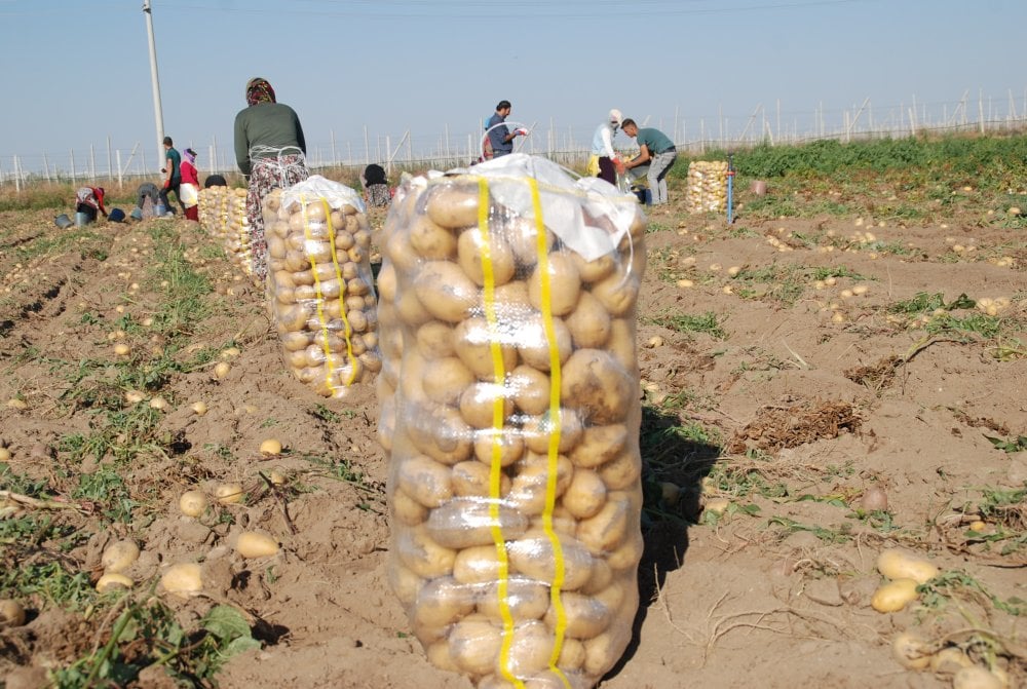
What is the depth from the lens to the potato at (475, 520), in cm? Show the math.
Edge pixels: (425, 523), (529, 523)
Physical size across the line of sight ≈ 27.5 cm
Apparent size = 529 - 425 = 104 px
Focal length ≈ 840 px
Distance = focal length × physical size / apparent size = 840 × 27.5 / 104 = 222.1 cm
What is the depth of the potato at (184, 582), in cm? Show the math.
Edge pixels: (160, 581), (203, 581)
Physical size across the line of sight ≈ 14.6 cm
Apparent size = 203 - 160 = 43 px
Distance = focal length × physical size / apparent size = 840 × 14.6 / 43 = 285.2 cm
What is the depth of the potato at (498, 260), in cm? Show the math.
Edge pixels: (476, 227), (477, 285)
Physical size across the line of sight ≈ 14.8 cm
Apparent size = √((477 - 476)² + (285 - 227)²) = 58 px
Distance = focal length × physical size / apparent size = 840 × 14.8 / 58 = 214.3 cm
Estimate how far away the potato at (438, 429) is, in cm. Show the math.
Edge pixels: (405, 433), (473, 433)
Physical size across the line of sight ≈ 17.9 cm
Apparent size = 473 - 405 = 68 px
Distance = focal length × physical size / apparent size = 840 × 17.9 / 68 = 221.1 cm
